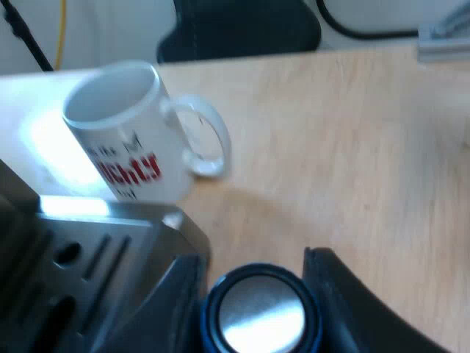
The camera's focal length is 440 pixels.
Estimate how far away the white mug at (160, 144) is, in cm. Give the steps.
Actual size ~ 12.4 cm
Edge pixels: (106, 66), (190, 188)
Apparent size = sqrt((190 - 106)**2 + (188 - 66)**2) = 148 px
Depth = focal length * actual size / apparent size = 440 * 12.4 / 148 = 36.9 cm
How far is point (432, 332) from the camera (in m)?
0.262
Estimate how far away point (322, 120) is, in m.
0.413
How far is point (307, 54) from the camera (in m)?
0.495
